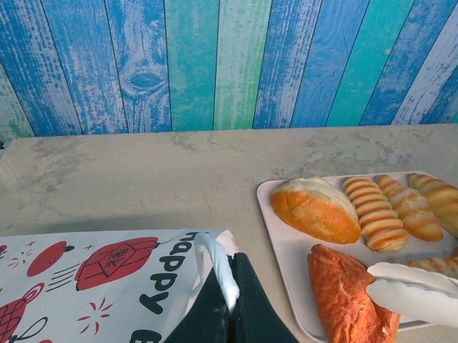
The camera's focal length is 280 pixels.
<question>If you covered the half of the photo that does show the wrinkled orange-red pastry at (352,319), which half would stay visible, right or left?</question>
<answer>left</answer>
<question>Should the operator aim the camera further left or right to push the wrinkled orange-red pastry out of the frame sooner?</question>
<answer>left</answer>
